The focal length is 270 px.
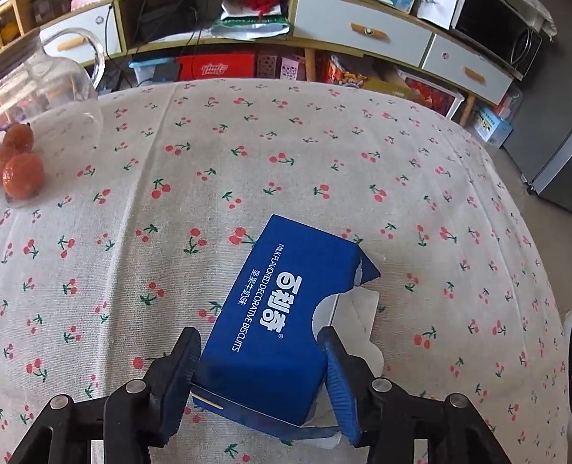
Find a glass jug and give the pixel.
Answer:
[47, 89]

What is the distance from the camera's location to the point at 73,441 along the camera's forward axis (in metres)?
0.039

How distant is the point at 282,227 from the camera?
13.0 cm

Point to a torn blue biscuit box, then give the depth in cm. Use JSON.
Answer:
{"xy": [278, 311], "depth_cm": 10.5}

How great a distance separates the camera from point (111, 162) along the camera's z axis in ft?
0.575

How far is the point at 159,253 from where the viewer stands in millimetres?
142

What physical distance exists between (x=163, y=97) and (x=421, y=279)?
0.274 metres

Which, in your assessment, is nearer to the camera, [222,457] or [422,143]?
[222,457]

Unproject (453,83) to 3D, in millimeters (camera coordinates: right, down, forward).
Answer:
(695, -628, 840)

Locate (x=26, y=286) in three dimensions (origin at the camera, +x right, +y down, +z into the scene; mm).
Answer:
(-167, 30, 113)

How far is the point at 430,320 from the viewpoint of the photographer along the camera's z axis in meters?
0.148

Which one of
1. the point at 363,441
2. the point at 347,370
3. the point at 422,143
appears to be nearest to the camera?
the point at 363,441

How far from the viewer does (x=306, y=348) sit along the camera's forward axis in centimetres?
9.7

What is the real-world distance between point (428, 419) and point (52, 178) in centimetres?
27.8

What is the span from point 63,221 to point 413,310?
23.9 centimetres

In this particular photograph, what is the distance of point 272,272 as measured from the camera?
11.5cm

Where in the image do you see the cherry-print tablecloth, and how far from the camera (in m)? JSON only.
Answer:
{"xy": [136, 240], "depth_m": 0.143}

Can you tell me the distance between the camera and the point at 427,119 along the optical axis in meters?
0.289

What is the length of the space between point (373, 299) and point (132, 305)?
0.121m

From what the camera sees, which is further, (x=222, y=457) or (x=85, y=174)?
(x=85, y=174)
